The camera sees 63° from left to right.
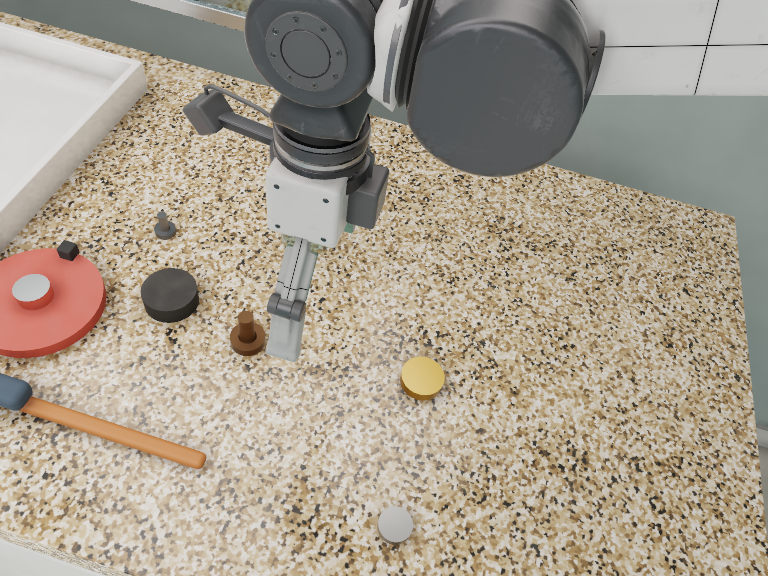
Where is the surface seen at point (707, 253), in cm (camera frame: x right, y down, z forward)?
(49.1, -5.2, 95.5)

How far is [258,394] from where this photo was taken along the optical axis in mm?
726

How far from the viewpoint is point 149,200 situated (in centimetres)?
88.4

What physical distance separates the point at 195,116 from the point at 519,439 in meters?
0.505

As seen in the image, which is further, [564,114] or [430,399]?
[430,399]

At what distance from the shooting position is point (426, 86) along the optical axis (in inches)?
12.58

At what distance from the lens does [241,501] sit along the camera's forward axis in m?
0.651

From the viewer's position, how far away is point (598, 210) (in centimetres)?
98.3

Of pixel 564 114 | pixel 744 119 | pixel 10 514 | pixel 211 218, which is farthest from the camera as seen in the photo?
pixel 744 119

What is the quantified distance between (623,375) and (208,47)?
104.4cm

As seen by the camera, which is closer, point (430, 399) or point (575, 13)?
point (575, 13)

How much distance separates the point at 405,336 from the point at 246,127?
0.417 m

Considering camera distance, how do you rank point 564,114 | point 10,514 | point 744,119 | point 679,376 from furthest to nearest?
point 744,119 > point 679,376 > point 10,514 > point 564,114

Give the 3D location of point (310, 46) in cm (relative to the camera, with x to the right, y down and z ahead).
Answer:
(-3.8, -12.5, 32.6)

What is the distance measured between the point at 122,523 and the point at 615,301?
668 mm

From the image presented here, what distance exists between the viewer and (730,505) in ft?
2.340

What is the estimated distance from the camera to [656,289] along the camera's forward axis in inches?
35.36

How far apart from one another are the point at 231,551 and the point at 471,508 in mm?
251

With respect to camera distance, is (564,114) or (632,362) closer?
(564,114)

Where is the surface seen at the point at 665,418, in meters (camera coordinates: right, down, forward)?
(0.345, 0.160, 0.772)

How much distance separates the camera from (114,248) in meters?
0.826

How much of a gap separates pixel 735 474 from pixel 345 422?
461mm

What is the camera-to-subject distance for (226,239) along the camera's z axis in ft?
2.816
